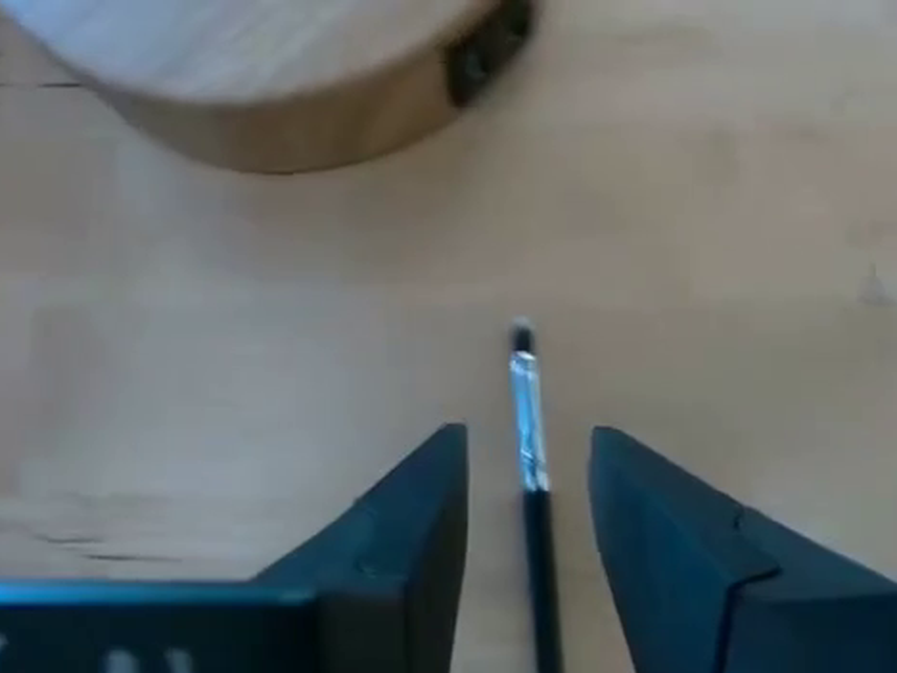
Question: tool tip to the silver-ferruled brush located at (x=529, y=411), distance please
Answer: 3.5 centimetres.

